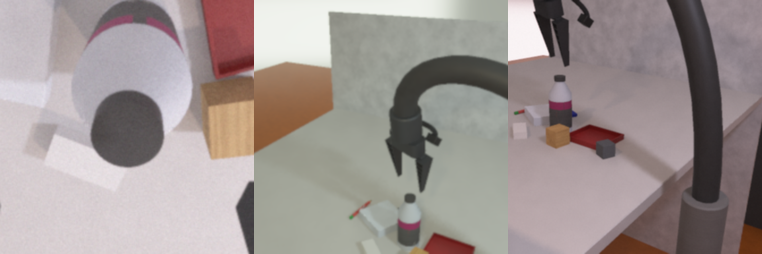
1. How far are the bottle at pixel x=132, y=72 and the block at pixel x=235, y=118 from each other? Use a full sentence.
The vector from the bottle at pixel x=132, y=72 to the block at pixel x=235, y=118 has a length of 128 mm.
2. Point x=100, y=228: less than 820 mm from camera? Return a boolean.
true
3. Can you tell me which is farther away, the bottle at pixel x=132, y=72 or the block at pixel x=235, y=118? Use a full sentence.
In this photo, of the bottle at pixel x=132, y=72 and the block at pixel x=235, y=118, the more distant one is the block.
4. So how far away from us is point x=3, y=87 in this picture? Use a full sentence.
The z-distance from the camera to point x=3, y=87 is 279 mm.
5. Which of the two, point x=240, y=116 or point x=13, y=124, is further from the camera? Use a full sentence.
From the camera's viewpoint, the farther of point x=240, y=116 and point x=13, y=124 is point x=13, y=124.
6. Point x=82, y=85 or point x=148, y=174: which one is nearer the camera? Use a full sentence.
The nearer to the camera, of point x=82, y=85 and point x=148, y=174, is point x=82, y=85.
7. Estimate depth: point x=98, y=68. Use a full sentence.
The camera is separated from point x=98, y=68 by 169 mm.
